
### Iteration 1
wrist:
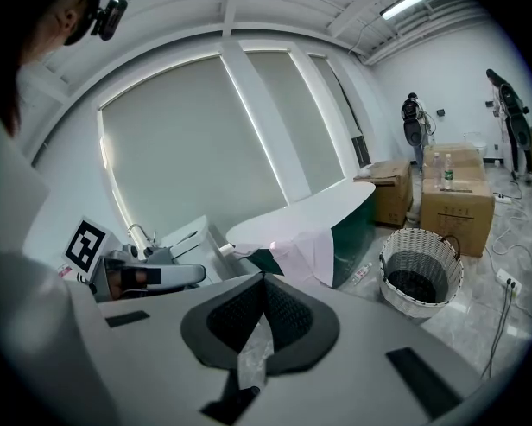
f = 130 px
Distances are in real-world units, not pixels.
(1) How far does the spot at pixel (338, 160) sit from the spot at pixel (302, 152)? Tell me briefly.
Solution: I'd say 0.62 m.
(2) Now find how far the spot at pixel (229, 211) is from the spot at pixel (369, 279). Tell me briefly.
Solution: Close to 1.29 m.
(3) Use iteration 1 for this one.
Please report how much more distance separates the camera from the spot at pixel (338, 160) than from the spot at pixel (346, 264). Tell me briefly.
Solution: About 0.87 m.
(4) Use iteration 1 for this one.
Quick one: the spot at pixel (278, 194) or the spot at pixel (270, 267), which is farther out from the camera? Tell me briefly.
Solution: My answer is the spot at pixel (278, 194).

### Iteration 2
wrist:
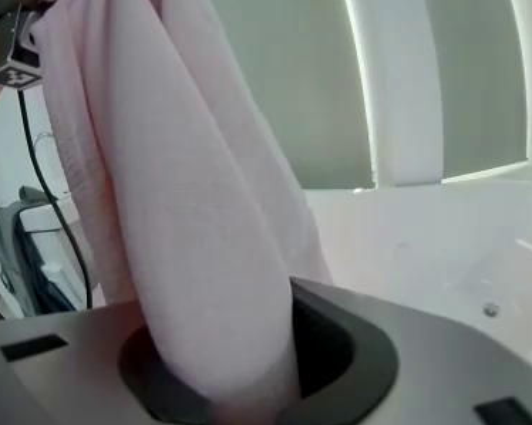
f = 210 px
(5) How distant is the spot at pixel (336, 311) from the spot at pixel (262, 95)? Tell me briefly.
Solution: Best guess: 0.85 m.
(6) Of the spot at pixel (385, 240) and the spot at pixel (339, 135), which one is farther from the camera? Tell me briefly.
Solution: The farther one is the spot at pixel (339, 135).
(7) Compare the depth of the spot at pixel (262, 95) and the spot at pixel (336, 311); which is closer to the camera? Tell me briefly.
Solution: Pretty sure it's the spot at pixel (336, 311).

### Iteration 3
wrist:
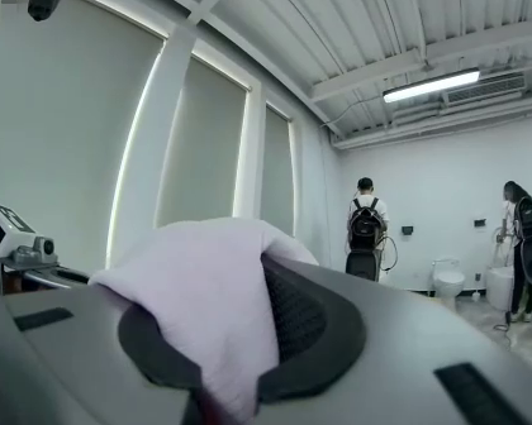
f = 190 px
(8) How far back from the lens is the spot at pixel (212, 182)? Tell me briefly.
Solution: Roughly 1.55 m from the viewpoint.

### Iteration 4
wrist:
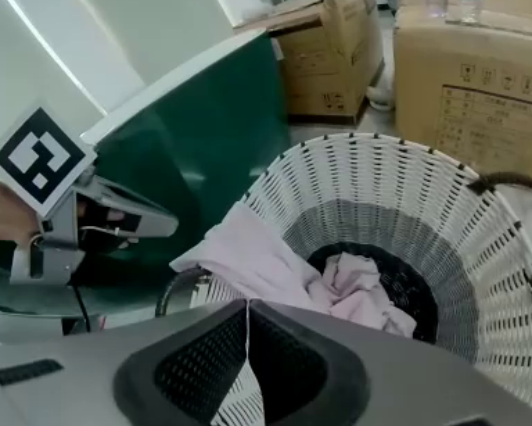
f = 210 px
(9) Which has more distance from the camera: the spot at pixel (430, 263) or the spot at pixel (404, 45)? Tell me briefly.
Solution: the spot at pixel (404, 45)
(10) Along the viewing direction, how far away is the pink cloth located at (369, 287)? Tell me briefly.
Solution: Close to 0.45 m.
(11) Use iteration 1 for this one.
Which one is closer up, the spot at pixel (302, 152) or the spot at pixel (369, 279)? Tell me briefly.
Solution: I'd say the spot at pixel (369, 279).
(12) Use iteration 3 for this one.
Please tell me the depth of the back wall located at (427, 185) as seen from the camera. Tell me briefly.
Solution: Maybe 2.49 m.
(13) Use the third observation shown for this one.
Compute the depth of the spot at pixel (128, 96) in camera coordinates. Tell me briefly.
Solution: The camera is 0.97 m from the spot at pixel (128, 96).
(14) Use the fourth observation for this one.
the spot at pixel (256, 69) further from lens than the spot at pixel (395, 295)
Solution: yes
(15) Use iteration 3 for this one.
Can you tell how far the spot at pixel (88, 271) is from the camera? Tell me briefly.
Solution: About 0.90 m.
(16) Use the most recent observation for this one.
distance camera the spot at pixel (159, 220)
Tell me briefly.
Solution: Somewhere near 0.20 m.
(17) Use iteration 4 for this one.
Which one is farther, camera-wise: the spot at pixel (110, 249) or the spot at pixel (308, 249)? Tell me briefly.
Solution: The spot at pixel (308, 249) is deeper.
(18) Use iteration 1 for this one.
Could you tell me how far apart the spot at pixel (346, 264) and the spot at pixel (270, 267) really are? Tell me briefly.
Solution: My estimate is 0.52 m.
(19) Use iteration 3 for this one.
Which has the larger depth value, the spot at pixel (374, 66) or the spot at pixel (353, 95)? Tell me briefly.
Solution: The spot at pixel (353, 95) is more distant.
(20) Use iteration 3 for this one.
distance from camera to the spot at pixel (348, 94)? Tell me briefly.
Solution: The camera is 2.23 m from the spot at pixel (348, 94).
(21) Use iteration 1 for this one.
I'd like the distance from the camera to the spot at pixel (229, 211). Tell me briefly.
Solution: 1.24 m from the camera.
